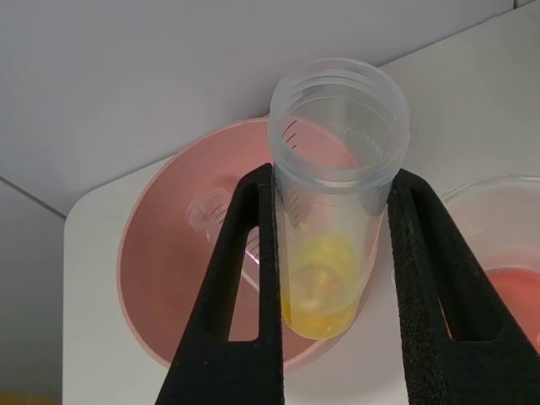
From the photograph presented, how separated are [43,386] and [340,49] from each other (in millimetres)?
764

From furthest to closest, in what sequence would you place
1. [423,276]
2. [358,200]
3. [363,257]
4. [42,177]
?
[42,177]
[363,257]
[358,200]
[423,276]

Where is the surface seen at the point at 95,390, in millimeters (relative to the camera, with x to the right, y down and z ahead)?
(-119, 128, 353)

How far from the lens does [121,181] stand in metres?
0.432

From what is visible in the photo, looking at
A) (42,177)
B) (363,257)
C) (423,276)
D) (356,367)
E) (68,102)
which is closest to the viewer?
(423,276)

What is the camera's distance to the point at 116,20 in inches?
12.07

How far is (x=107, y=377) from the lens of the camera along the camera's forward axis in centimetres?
35.3

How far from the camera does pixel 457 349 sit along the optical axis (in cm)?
7.6

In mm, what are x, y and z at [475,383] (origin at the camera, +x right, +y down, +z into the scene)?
(29, 25, 70)

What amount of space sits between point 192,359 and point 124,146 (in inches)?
13.63

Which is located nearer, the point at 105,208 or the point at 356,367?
the point at 356,367

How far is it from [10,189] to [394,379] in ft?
1.060

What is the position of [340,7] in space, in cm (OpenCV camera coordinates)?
(4.7, -12.8, 33.4)

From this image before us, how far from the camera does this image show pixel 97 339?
0.370m

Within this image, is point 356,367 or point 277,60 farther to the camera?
point 277,60

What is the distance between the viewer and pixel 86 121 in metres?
0.370

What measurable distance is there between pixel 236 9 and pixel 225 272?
25.7 centimetres

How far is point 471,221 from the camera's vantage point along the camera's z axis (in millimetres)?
220

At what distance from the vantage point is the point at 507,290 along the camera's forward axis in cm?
27.9

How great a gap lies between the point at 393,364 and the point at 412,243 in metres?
0.209

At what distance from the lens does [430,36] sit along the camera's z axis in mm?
373

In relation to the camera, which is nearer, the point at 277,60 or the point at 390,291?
the point at 390,291

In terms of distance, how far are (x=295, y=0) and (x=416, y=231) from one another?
0.256 meters
